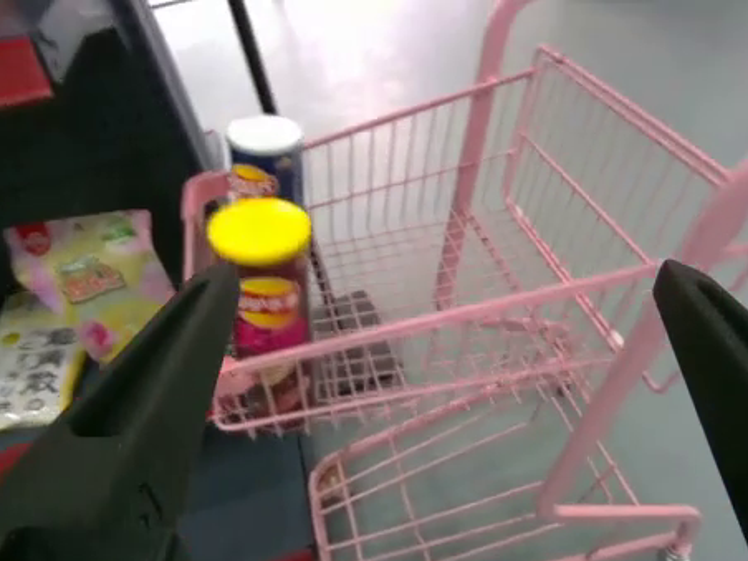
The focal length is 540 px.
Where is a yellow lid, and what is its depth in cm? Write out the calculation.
Position in the image: (258, 230)
Edge pixels: (207, 231), (310, 231)
Size in the image = 310 - 207 = 103 px
Actual size ≈ 6.6 cm
Distance = focal length · actual size / size in the image = 540 · 6.6 / 103 = 34.6 cm
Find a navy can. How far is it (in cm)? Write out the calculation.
Position in the image: (265, 138)
Edge pixels: (233, 162), (300, 160)
Size in the image = √((300 - 233)² + (162 - 160)²) = 67 px
Actual size ≈ 5.9 cm
Distance = focal length · actual size / size in the image = 540 · 5.9 / 67 = 47.6 cm
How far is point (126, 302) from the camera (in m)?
0.645
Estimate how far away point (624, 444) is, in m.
1.153
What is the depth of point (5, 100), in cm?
38.4
